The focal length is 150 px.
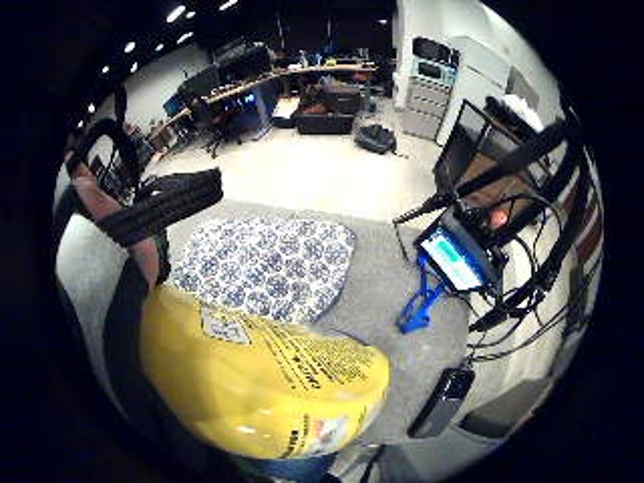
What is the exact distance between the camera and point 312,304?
0.730ft

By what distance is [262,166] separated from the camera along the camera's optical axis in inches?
52.02

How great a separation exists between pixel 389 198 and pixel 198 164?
2.455m

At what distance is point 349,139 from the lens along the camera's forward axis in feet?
4.569

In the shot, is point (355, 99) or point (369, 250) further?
point (355, 99)

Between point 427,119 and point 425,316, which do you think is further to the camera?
point 427,119

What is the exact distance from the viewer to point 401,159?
1.189 m

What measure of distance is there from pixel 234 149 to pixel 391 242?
7.011 ft

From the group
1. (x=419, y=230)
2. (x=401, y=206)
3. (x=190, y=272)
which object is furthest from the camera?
(x=401, y=206)

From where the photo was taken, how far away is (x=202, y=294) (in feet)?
0.584

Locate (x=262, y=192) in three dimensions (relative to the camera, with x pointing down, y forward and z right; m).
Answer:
(-0.325, 1.145, -0.516)

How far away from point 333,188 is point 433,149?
4.056 ft

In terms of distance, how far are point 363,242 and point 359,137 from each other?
4.344 ft

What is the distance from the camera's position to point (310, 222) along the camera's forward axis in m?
0.268

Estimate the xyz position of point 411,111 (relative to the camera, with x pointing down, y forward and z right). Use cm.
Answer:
(-134.0, 123.7, 93.7)

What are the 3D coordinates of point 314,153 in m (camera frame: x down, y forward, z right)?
(-0.734, 1.316, -0.110)

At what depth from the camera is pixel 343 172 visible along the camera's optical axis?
45.71 inches

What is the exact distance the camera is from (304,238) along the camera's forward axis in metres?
0.257

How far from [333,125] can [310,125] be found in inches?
9.14

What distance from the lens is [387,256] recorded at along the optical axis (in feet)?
0.860

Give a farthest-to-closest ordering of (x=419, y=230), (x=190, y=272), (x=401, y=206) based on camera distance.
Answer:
(x=401, y=206) > (x=419, y=230) > (x=190, y=272)

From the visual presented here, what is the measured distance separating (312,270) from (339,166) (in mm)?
1146

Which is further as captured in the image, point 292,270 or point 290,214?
point 290,214
